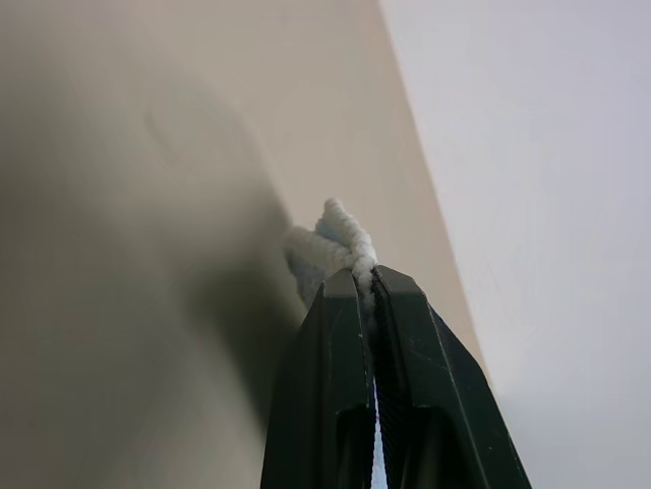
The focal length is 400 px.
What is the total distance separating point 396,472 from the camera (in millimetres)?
69

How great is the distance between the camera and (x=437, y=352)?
6.6 centimetres

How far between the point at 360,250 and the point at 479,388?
43 mm

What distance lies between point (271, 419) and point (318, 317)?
0.063 feet

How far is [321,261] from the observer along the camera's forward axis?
0.105 metres

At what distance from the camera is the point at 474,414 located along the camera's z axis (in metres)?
0.059

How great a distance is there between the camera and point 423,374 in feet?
0.204

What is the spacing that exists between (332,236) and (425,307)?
45 millimetres

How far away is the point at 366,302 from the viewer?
0.086 meters

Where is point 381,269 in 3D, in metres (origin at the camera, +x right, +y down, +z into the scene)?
(0.013, 0.005, 0.088)

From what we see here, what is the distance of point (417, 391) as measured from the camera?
60mm

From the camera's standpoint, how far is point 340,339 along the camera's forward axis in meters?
0.066

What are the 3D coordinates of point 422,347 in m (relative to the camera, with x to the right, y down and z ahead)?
(0.016, 0.017, 0.066)

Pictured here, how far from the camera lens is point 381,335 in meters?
0.075

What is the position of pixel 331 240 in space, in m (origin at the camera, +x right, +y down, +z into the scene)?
(0.002, -0.001, 0.111)
